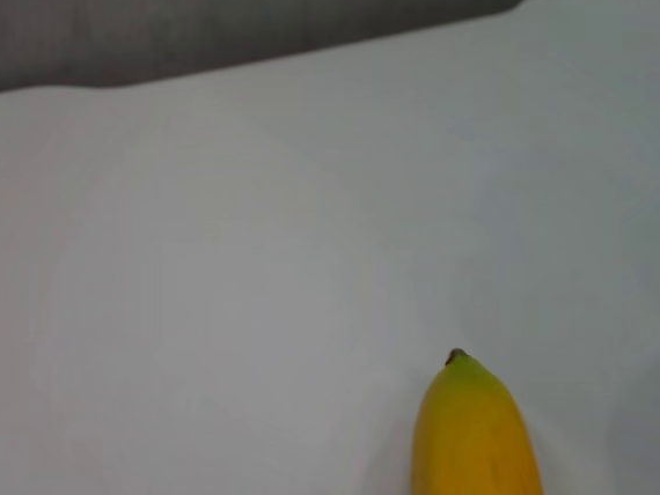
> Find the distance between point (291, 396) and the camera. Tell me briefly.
Approximately 265 mm.
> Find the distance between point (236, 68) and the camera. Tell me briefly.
Approximately 476 mm.
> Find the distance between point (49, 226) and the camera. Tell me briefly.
Approximately 345 mm.
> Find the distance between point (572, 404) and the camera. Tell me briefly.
Approximately 263 mm.
